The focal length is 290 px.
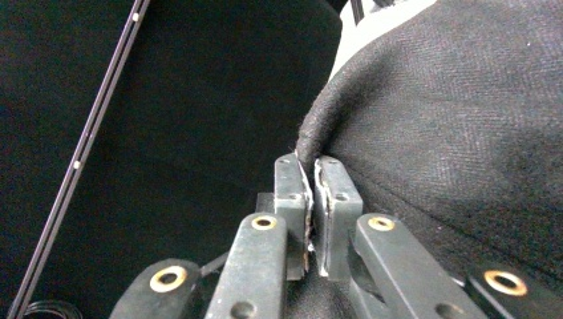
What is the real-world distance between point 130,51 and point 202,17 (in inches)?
11.47

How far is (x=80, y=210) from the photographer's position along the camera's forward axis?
1035 mm

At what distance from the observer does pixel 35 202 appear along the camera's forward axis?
0.951 meters

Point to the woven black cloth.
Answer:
[458,133]

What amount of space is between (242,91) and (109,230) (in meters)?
0.761

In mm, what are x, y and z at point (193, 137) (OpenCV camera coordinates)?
(-356, -88, 1172)

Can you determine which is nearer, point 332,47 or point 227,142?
point 227,142

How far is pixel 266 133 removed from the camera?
132.6cm

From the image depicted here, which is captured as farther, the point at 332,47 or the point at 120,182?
the point at 332,47

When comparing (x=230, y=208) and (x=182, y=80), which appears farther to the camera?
(x=230, y=208)

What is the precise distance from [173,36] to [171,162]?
1.563 ft

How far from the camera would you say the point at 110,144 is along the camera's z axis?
40.68 inches

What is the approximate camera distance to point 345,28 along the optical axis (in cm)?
155.7

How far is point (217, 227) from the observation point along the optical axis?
1.314 meters

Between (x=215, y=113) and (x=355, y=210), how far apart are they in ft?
3.828

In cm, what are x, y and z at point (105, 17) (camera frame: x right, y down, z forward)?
(-57.2, -46.0, 93.3)

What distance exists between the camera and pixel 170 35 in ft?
3.447

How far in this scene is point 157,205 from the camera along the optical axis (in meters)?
1.166
